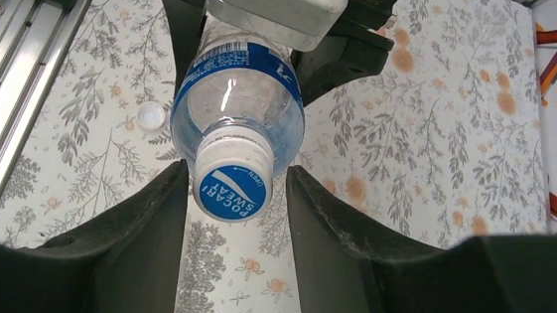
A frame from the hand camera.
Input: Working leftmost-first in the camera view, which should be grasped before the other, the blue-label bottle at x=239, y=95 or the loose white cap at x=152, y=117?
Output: the loose white cap
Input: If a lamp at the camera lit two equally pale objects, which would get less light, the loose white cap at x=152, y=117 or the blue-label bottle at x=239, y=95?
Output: the loose white cap
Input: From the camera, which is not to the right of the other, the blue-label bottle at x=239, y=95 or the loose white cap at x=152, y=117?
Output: the loose white cap
